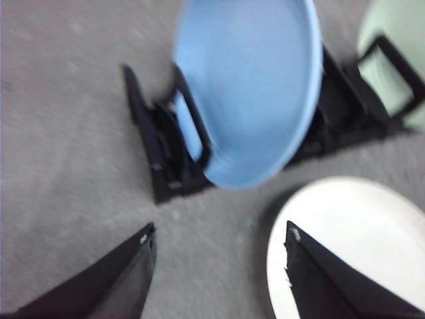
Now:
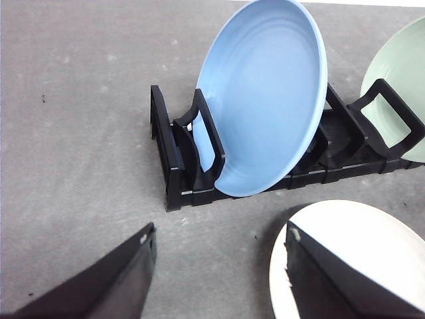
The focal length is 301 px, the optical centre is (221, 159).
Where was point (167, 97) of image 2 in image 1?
[146, 72]
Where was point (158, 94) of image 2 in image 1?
[131, 77]
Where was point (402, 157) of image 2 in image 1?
[403, 121]
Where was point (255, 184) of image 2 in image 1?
[248, 177]
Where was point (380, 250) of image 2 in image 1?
[379, 226]
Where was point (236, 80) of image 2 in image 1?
[220, 52]
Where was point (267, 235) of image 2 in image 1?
[263, 222]
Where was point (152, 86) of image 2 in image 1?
[124, 67]
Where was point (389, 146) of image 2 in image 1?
[389, 110]
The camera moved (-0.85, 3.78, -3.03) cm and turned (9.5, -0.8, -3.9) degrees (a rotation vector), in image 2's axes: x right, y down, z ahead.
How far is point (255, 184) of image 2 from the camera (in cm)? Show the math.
Match in image 1: (248, 177)
Lens distortion: small
Without the rotation = (248, 177) rotated by (-9.5, 0.8, 3.9) degrees = (250, 230)
Disparity in y = 230 - 184 = 46 px
Pixels from centre = 230 - 159 = 71 px
Depth = (focal length · move down - pixels from centre · move ahead) / disparity = (301 · 3.78 - 71 · (-3.03)) / 46 = (1137.78 - (-215.13)) / 46 = 1352.91 / 46 = 29.4 cm
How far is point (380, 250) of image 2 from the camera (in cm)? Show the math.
Match in image 1: (379, 226)
Lens distortion: small
Without the rotation = (379, 226) rotated by (-9.5, 0.8, 3.9) degrees = (387, 293)
Disparity in y = 293 - 250 = 43 px
Pixels from centre = 293 - 159 = 134 px
Depth = (focal length · move down - pixels from centre · move ahead) / disparity = (301 · 3.78 - 134 · (-3.03)) / 43 = (1137.78 - (-406.02)) / 43 = 1543.8 / 43 = 35.9 cm
